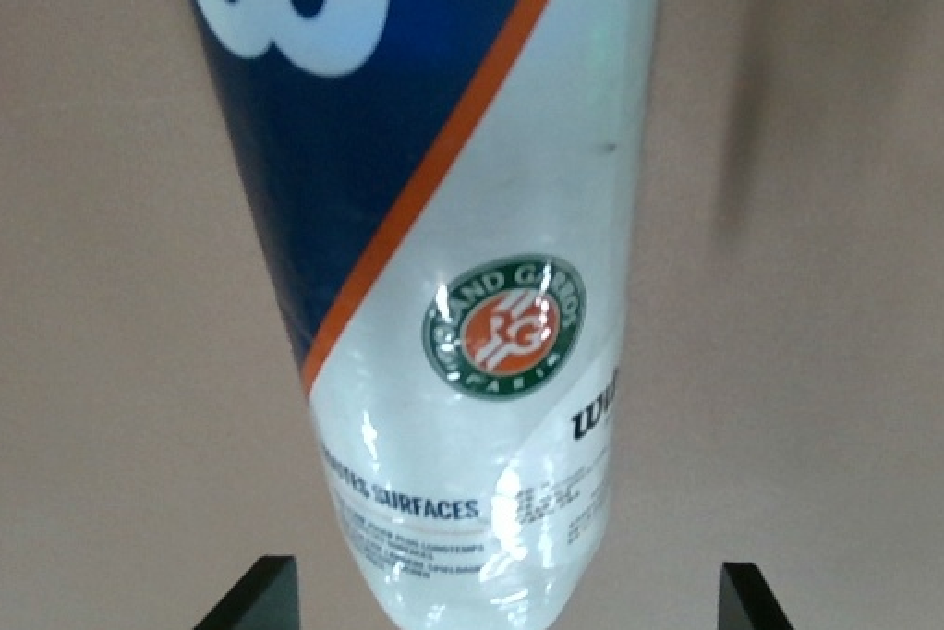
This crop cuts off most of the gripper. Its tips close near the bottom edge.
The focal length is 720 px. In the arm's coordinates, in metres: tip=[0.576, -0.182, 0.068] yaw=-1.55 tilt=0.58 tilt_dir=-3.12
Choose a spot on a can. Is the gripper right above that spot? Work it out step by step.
Can: at (427, 52)
Spot straight below the gripper: (510, 583)
Error right in the image ≈ -0.003 m
Error up in the image ≈ 0.123 m
Image right, in the arm's axes = (cos(yaw), sin(yaw)) = (cos(-1.55), sin(-1.55)) = (0.021, -1.000)
Image up, in the arm's axes = (-sin(yaw), cos(yaw)) = (1.000, 0.021)
Move = error right × image right + error up × image up = -0.003 × (0.021, -1.000) + 0.123 × (1.000, 0.021) = (0.123, 0.006) m
New position = tip + move = (0.576, -0.182) + (0.123, 0.006) = (0.699, -0.176) m
Distance to move = √(0.123² + 0.006²) = 0.123 m
Lined up (within 0.02 m)? 0.123 ≥ 0.02, so no
